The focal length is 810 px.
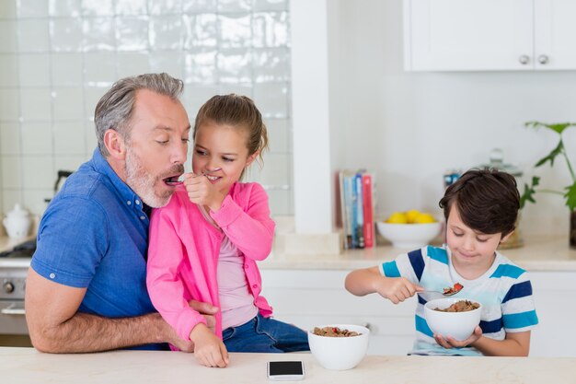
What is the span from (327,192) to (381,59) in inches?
28.6

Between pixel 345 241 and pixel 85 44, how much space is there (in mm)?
1554

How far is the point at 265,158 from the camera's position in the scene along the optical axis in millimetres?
3740

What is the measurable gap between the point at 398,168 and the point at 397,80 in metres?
0.39

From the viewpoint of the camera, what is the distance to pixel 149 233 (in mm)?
2025

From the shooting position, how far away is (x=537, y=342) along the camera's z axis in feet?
10.1

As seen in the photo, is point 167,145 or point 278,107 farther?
point 278,107

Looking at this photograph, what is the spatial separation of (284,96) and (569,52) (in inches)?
48.8

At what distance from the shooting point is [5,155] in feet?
13.0

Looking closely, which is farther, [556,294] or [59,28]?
[59,28]

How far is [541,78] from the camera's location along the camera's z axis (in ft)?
11.7

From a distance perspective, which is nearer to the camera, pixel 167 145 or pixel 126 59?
pixel 167 145

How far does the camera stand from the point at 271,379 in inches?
63.5

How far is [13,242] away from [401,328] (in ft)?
6.02

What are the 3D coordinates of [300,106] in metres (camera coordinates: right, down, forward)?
(0.05, -0.35, 3.28)

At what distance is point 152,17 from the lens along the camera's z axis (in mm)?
3752

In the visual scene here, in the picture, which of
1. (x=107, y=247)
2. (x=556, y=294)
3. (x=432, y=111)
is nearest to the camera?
(x=107, y=247)

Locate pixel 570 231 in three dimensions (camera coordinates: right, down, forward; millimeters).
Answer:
(1147, 161, 3303)

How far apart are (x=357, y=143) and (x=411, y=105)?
30 centimetres

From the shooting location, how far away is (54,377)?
165 cm

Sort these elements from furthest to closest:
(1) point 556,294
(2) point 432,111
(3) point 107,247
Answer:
1. (2) point 432,111
2. (1) point 556,294
3. (3) point 107,247

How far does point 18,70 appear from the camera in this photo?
388 cm

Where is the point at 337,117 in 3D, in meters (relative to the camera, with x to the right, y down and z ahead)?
(0.21, -0.32, 3.46)
